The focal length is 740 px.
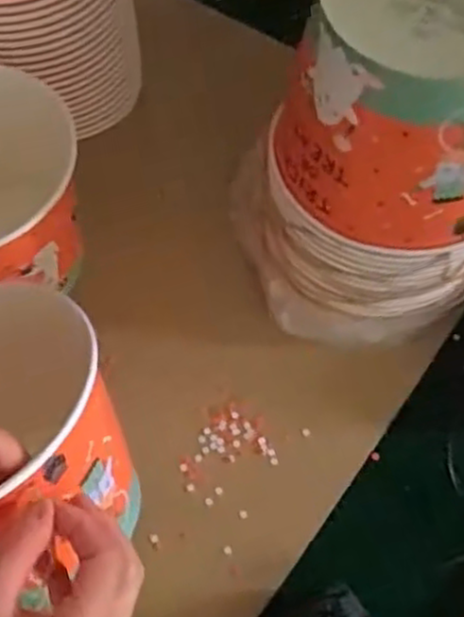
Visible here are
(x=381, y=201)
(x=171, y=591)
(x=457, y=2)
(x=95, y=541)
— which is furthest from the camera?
(x=171, y=591)

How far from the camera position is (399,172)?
0.412m

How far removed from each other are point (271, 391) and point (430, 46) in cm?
26.5

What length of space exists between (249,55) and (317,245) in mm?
281

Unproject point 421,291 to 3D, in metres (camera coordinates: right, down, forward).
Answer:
(0.128, -0.011, 0.511)

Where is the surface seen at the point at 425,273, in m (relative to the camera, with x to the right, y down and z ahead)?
(0.124, -0.023, 0.486)

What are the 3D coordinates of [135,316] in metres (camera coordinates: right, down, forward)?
(-0.077, 0.006, 0.585)

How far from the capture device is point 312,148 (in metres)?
0.439

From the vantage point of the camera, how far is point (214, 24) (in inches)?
27.88

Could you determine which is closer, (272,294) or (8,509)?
(8,509)

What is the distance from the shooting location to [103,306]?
591 millimetres

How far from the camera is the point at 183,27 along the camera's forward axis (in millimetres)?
709

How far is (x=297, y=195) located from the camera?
1.585ft

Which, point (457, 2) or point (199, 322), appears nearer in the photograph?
point (457, 2)

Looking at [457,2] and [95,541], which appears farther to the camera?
[457,2]

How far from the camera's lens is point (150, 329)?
57.8cm

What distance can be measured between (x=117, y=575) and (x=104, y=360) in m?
0.252

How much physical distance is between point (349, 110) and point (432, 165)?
0.054 m

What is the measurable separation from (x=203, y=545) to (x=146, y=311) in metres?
0.186

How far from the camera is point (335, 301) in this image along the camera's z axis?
532mm

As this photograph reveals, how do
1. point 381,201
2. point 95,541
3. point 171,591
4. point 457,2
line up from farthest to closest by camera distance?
point 171,591, point 381,201, point 457,2, point 95,541

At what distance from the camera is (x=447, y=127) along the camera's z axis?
0.380 metres

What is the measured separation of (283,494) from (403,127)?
262 mm
